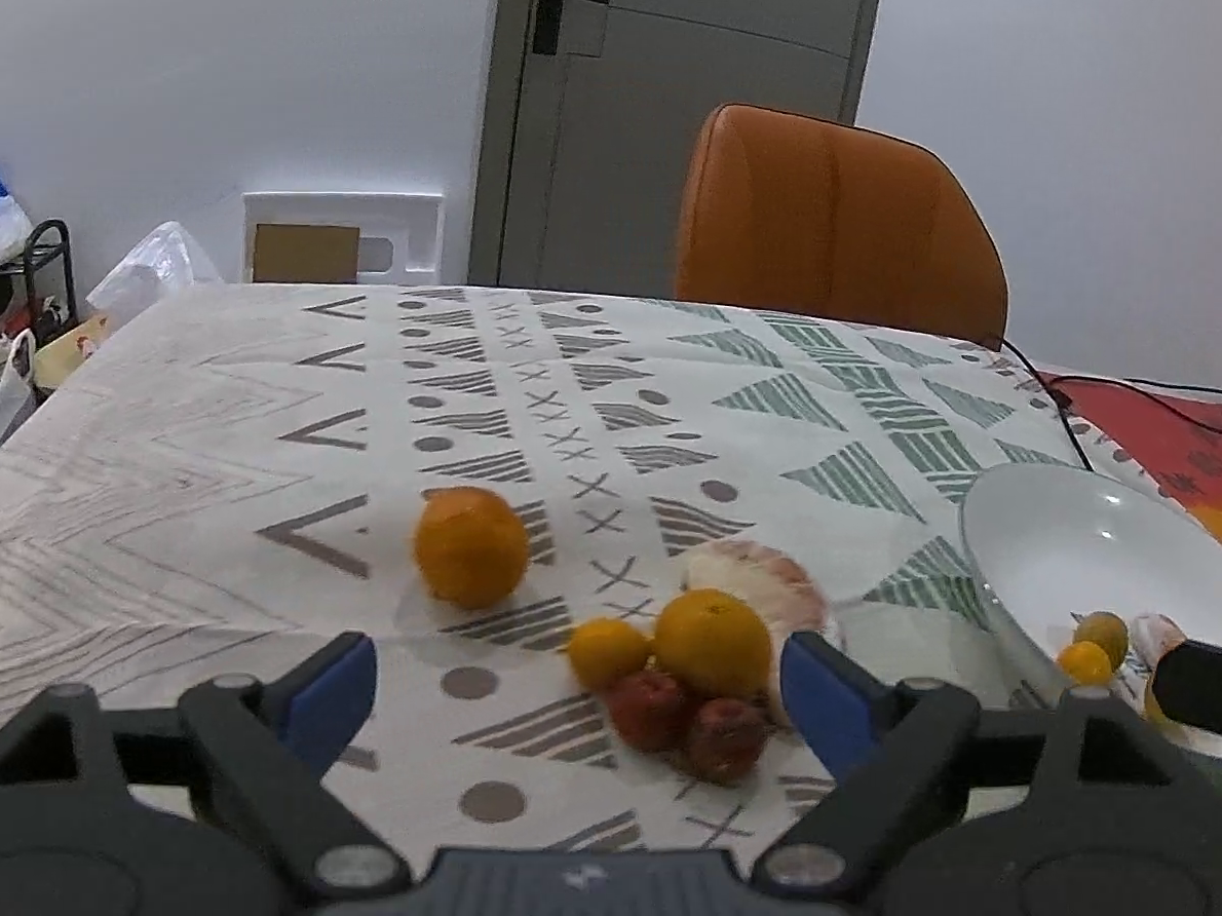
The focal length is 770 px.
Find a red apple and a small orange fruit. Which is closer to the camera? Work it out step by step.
Red apple: at (649, 710), depth ~ 21.6 cm
Small orange fruit: at (472, 538), depth ~ 25.1 cm
Depths: 21.6 < 25.1
Answer: red apple
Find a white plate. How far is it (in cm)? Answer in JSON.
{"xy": [1060, 543], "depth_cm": 33.0}
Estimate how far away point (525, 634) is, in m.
0.26
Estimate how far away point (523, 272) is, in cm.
174.7
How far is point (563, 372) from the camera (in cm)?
43.5
